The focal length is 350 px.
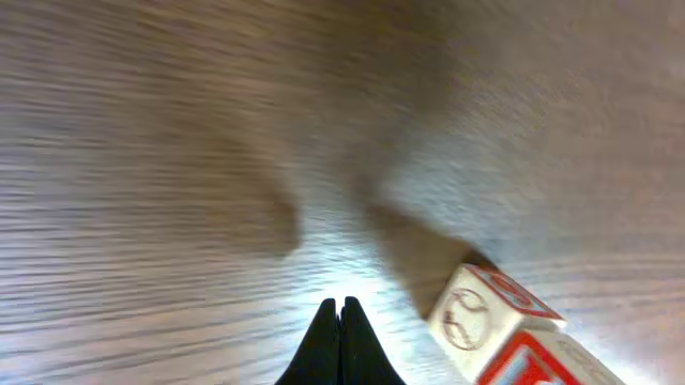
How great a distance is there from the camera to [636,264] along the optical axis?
0.628 ft

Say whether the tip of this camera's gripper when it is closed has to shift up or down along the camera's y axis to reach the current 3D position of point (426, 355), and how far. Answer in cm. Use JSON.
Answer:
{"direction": "down", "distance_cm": 3.7}

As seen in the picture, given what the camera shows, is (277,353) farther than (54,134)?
Yes

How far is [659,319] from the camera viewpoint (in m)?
0.234

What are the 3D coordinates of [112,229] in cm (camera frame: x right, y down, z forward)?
(-5.6, 0.9, 8.4)

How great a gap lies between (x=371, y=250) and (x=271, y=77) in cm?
6.3

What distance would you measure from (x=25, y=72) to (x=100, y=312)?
0.060m

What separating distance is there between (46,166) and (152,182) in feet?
0.067

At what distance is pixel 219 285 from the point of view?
0.100 metres

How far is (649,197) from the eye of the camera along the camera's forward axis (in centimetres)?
17.0

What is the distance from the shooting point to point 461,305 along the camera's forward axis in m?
0.127

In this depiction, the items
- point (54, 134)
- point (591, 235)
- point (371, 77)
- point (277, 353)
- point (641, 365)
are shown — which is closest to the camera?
point (54, 134)

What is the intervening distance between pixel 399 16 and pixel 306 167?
0.047 m

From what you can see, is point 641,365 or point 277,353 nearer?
point 277,353

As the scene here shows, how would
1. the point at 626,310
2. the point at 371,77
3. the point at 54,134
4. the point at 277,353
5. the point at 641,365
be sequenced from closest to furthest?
the point at 54,134 < the point at 371,77 < the point at 277,353 < the point at 626,310 < the point at 641,365

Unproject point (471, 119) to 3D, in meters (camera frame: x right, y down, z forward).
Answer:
(0.041, -0.024, 0.111)

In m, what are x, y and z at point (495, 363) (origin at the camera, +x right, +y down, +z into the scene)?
(0.048, 0.054, 0.109)

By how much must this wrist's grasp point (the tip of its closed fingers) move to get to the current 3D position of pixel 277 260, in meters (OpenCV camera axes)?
(-0.019, -0.014, 0.009)

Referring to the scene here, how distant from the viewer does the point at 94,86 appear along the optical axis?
0.072 meters

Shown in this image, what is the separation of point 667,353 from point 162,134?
0.372 meters

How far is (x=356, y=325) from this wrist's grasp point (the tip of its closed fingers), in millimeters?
18

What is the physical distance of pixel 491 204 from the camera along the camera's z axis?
130mm

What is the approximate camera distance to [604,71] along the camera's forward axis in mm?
125

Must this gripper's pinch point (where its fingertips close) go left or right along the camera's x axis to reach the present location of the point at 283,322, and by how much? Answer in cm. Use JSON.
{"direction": "left", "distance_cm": 1.9}

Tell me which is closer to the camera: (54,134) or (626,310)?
(54,134)

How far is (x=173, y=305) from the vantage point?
0.319 feet
